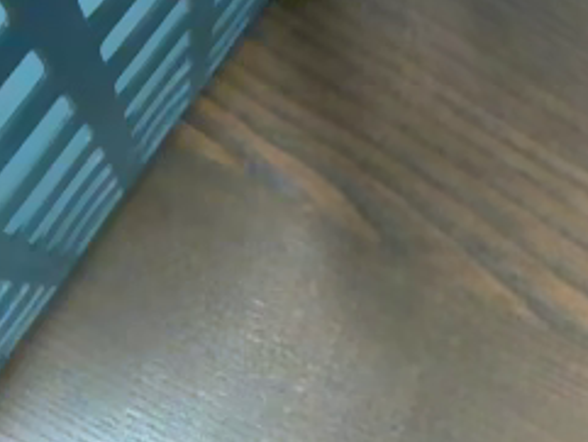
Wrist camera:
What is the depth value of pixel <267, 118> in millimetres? 330 millimetres.
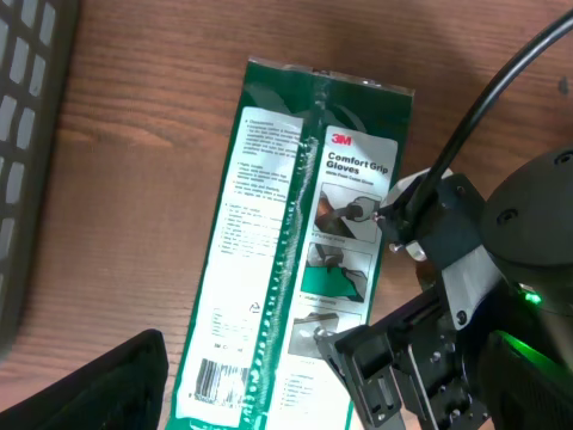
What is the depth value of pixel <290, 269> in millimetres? 312 millimetres.
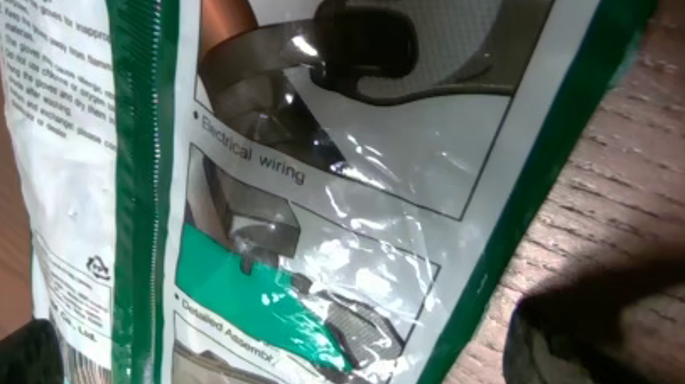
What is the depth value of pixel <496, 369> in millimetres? 108 millimetres.
